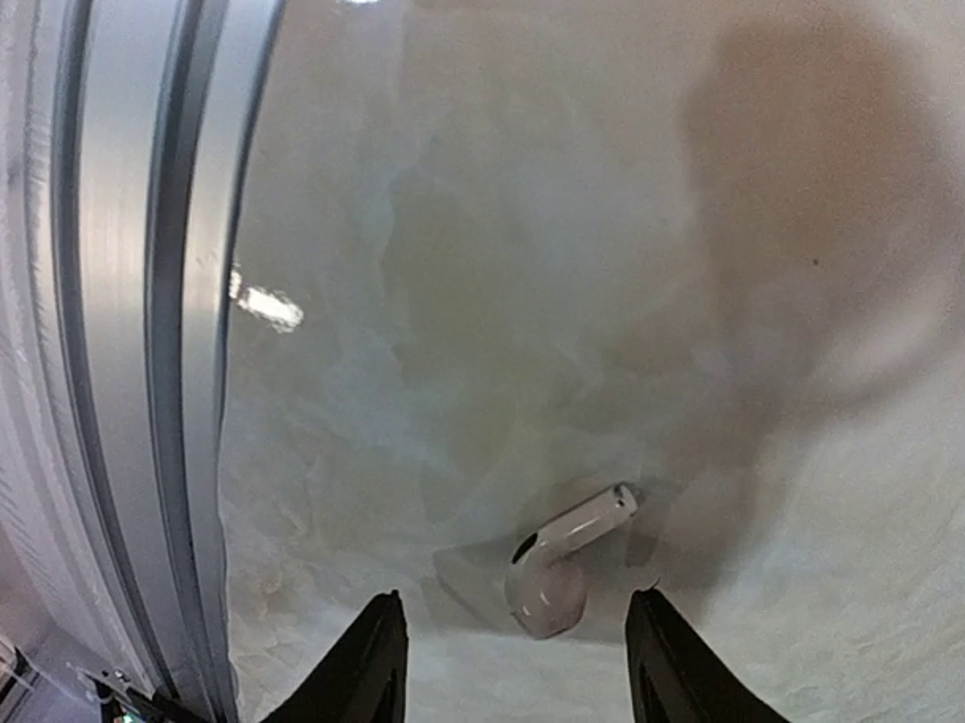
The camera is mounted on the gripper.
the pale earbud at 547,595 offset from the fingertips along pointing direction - 0.5 cm.
